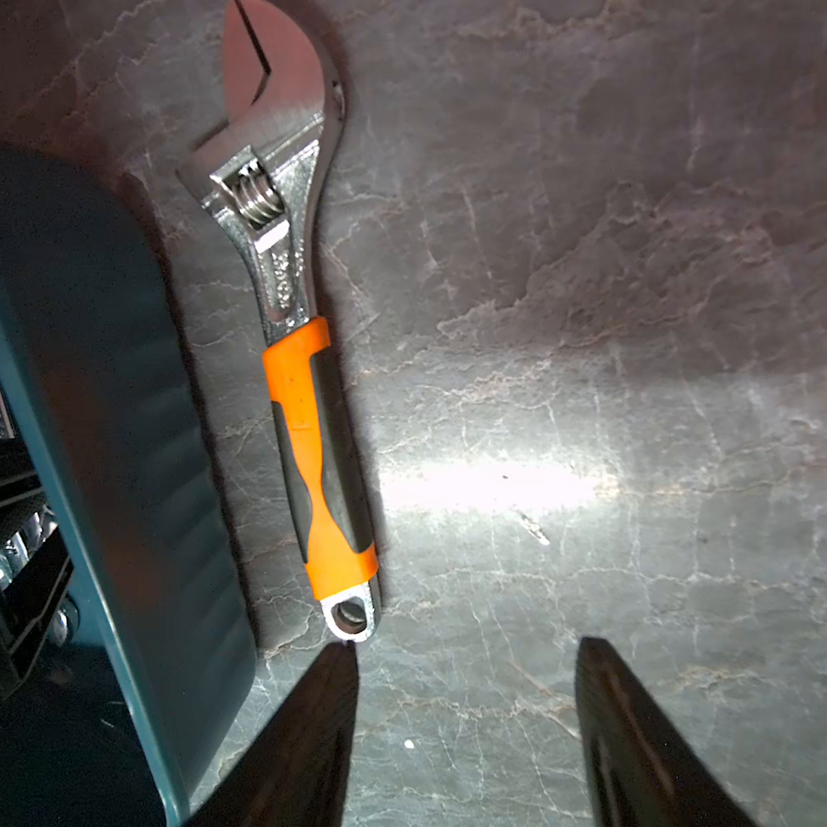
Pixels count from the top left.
**Quick check: fingertips to the broad open-end wrench @ column 255, row 174, along the approach axis, how far?
a: 147 mm
b: 54 mm
c: 244 mm
d: 89 mm**
d

**From the hand camera, give the broad open-end wrench @ column 255, row 174's vertical offset from the gripper centerline.
a: 84 mm down
b: 84 mm up**
b

**quick check: the broad open-end wrench @ column 255, row 174 left or right of the tool tip
a: right
b: left**
b

